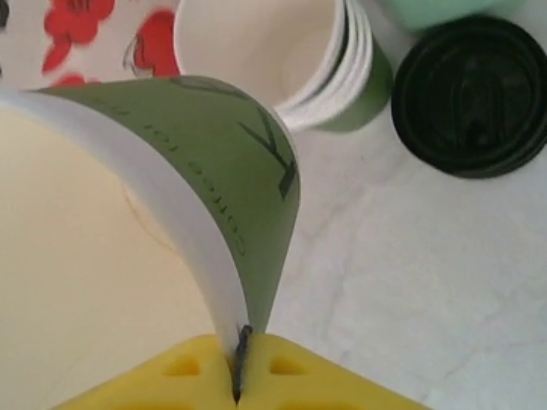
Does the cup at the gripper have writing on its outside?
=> Yes, it does.
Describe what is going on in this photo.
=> A yellow gripper is pinching the rim of a green paper cup with a pale interior and dark printing on the outside. Behind it, on a light marbled surface, are more nested green cups, a round black lid and part of a mint-green object. Something with a red pattern on a pale background shows in the top left corner.
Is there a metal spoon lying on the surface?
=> No, there is no spoon in view.
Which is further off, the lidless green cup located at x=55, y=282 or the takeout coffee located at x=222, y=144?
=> lidless green cup
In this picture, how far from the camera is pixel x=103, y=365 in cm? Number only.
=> 15.2
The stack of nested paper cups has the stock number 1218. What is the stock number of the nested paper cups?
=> 1218
